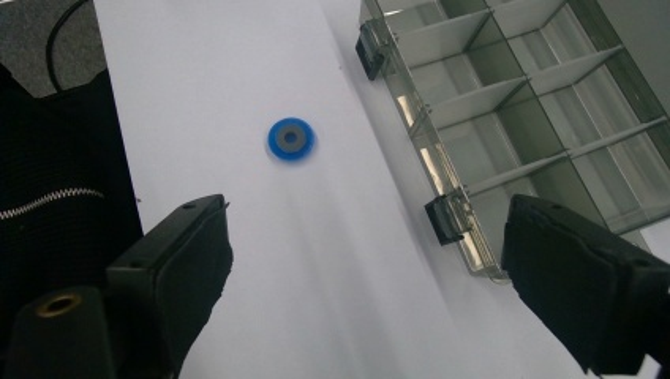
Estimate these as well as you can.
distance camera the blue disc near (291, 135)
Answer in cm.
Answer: 21.8
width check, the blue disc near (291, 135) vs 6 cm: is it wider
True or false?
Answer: false
